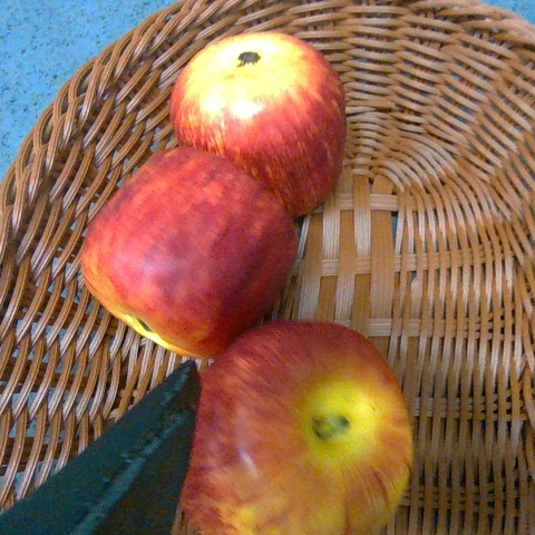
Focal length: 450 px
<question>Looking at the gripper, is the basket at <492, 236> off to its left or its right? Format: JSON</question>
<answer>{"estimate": "right"}</answer>
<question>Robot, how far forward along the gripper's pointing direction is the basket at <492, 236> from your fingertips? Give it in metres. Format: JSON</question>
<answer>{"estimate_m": 0.113}</answer>
